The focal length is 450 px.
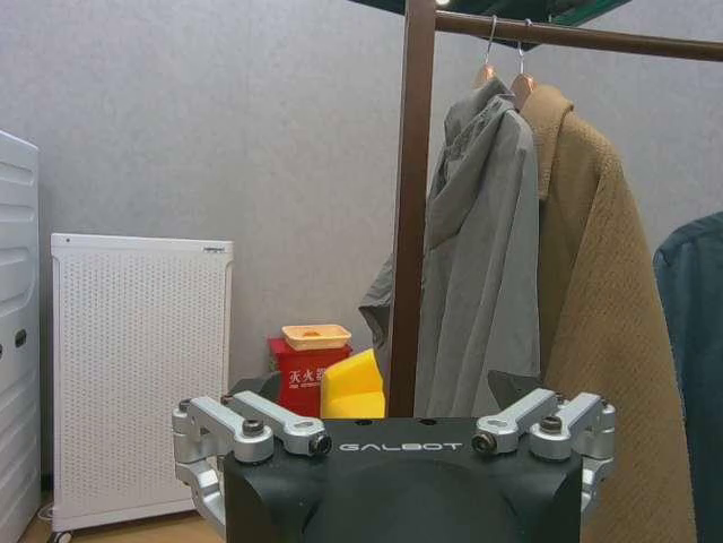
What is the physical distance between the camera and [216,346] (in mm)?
1603

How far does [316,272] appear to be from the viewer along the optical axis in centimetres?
210.1

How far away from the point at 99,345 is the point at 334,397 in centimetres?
91.9

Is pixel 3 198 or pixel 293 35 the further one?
pixel 293 35

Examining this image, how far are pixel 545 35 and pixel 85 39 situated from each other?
67.87 inches

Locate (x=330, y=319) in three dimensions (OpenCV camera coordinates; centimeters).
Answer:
(-15.7, 20.1, 215.8)

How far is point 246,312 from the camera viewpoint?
2002mm

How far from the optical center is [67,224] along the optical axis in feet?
5.54

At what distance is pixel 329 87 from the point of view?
199.6 cm

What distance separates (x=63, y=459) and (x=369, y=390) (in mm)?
1129

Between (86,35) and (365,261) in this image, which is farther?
(365,261)

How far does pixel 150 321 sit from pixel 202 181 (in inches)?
25.78

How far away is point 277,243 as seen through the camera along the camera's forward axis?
2012 mm

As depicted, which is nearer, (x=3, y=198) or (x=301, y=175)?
(x=3, y=198)

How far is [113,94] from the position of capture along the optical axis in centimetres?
168.3

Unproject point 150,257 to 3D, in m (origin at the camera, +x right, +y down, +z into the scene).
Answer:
(-0.705, -0.068, 1.474)

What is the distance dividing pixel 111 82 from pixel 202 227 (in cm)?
63.4

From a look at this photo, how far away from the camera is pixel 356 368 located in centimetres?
192.3

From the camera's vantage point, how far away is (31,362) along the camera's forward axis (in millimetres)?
1504

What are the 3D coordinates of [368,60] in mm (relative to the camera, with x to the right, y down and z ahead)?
(27, -1002, 2044)

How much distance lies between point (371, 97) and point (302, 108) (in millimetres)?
341
